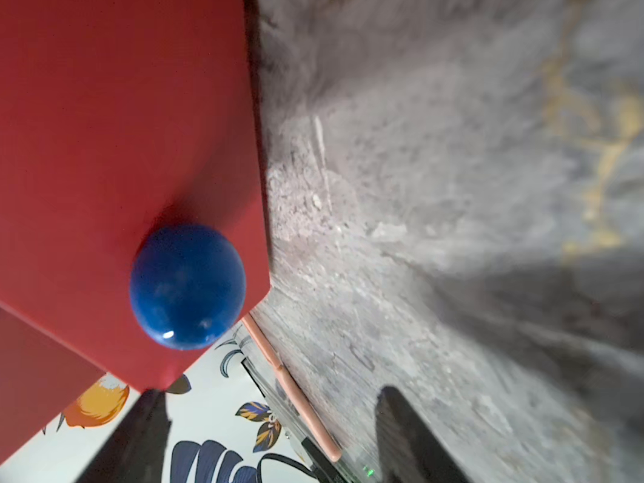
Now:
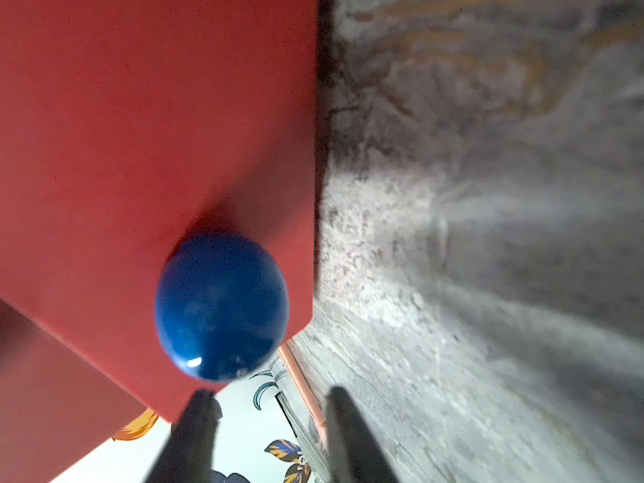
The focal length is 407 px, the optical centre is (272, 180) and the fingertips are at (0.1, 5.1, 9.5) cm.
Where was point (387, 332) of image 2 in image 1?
[304, 245]
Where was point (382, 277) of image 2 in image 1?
[291, 191]
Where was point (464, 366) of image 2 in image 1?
[356, 248]
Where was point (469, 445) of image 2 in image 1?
[374, 324]
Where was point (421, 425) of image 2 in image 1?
[343, 325]
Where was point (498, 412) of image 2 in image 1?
[383, 280]
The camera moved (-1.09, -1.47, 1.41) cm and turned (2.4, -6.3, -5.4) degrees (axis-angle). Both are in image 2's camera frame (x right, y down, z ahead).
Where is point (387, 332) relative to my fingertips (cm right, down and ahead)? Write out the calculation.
In image 1: (304, 245)
Lens distortion: small
With the camera's turn undone = (304, 245) rotated by (-2.4, 6.3, 5.4) degrees = (343, 269)
Parallax in y = 269 - 332 = -63 px
Pixels from centre = 269 - 180 = 89 px
Depth = (focal length · move down - pixels from centre · move ahead) / parallax = (407 · (-1.47) - 89 · 1.41) / (-63) = (-598.29 - 125.49) / (-63) = -723.78 / (-63) = 11.5 cm
Right of the camera ≈ 3.3 cm
Down from the camera ≈ 4.0 cm
From the fingertips = (right, down, depth) - fingertips = (3.3, 4.0, 11.5) - (0.1, 5.1, 9.5) = (3.2, -1.1, 2.0) cm
Would closing now pinch that exact spot? no
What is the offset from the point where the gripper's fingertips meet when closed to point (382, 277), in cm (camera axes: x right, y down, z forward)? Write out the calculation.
In image 1: (291, 191)
Lens distortion: small, but non-square pixels can throw off triangulation
Depth by eye ≈ 10.9 cm
Right of the camera ≈ 3.0 cm
Down from the camera ≈ 2.4 cm
From the fingertips = (right, down, depth) - fingertips = (3.0, 2.4, 10.9) - (0.1, 5.1, 9.5) = (2.9, -2.7, 1.4) cm
Would closing now pinch that exact spot? no
